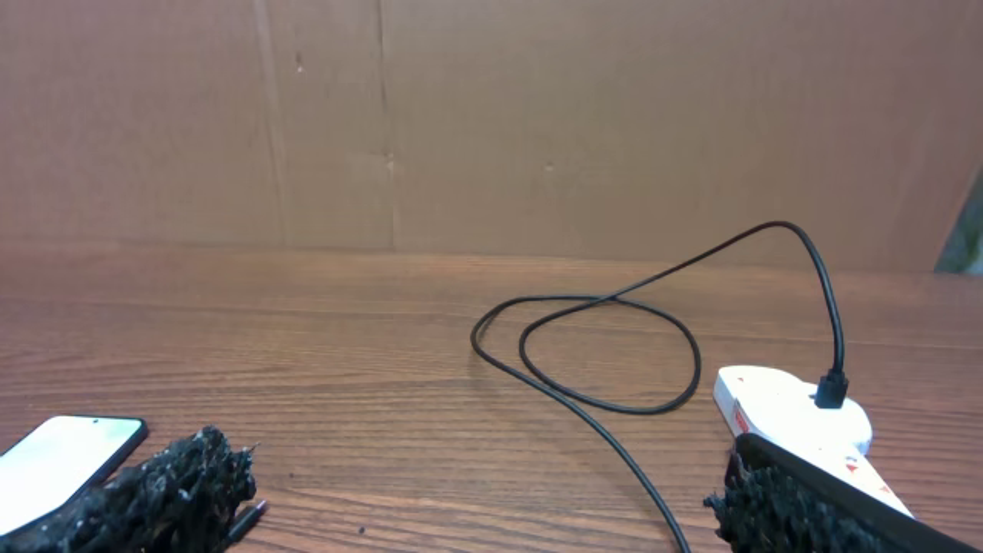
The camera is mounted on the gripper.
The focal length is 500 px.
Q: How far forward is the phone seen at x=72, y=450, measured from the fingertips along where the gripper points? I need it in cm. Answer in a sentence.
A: Along the gripper's pointing direction, the phone seen at x=72, y=450 lies ahead of the fingertips by 17.5 centimeters.
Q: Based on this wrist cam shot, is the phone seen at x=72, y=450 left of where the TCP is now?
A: Yes.
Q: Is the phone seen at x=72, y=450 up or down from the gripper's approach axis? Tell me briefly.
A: Move down.
